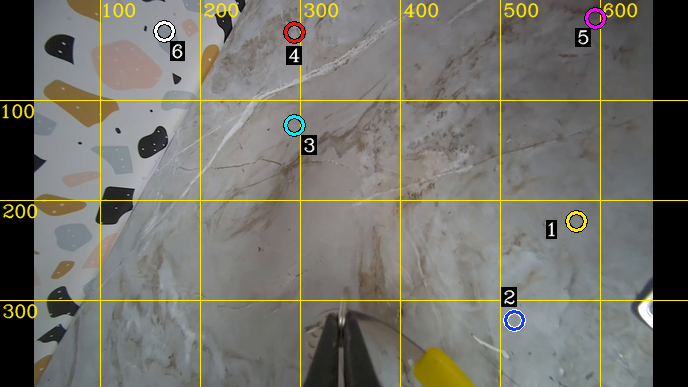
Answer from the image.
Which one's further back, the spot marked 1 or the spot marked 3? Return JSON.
{"estimate": "spot marked 3"}
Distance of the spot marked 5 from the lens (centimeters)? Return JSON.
{"estimate_cm": 13.9}
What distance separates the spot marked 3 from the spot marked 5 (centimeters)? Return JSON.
{"estimate_cm": 22.6}
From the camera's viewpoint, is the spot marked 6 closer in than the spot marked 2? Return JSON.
{"estimate": false}
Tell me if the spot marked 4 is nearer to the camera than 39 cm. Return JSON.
{"estimate": true}
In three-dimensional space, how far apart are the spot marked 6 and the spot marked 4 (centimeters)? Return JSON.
{"estimate_cm": 18.1}
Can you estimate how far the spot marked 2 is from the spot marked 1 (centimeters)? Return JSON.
{"estimate_cm": 6.3}
